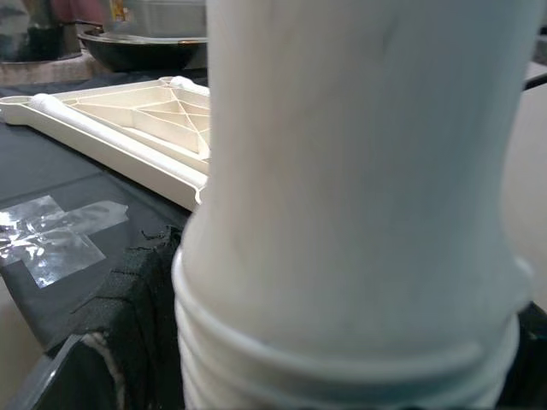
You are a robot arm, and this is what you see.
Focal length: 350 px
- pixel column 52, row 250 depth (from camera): 0.318 meters
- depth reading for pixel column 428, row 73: 0.045 meters
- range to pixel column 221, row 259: 0.060 meters
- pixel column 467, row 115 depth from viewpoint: 0.051 meters
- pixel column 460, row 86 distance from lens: 0.048 meters
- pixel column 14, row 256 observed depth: 0.309 meters
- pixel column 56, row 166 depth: 0.470 meters
